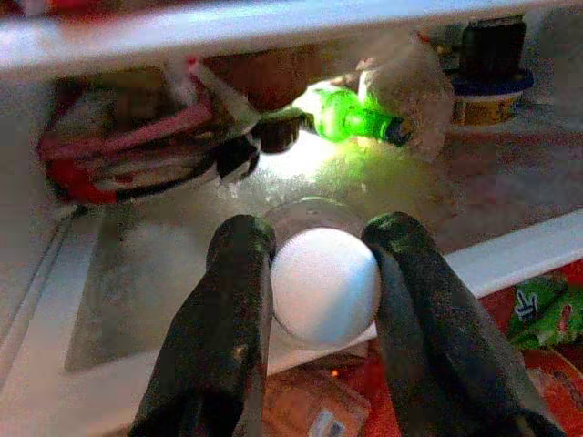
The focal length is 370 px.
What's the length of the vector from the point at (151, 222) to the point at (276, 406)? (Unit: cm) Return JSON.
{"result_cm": 19.3}

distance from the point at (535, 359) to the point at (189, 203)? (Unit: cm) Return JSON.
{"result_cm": 35.6}

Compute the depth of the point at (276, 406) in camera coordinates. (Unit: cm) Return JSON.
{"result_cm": 31.3}

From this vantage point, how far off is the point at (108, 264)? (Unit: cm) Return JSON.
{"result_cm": 28.0}

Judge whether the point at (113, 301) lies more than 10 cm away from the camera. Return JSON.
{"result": true}

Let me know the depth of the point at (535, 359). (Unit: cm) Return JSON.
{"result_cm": 34.0}

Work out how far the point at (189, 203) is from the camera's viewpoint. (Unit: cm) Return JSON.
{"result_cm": 35.6}

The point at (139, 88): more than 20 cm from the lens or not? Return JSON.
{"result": true}

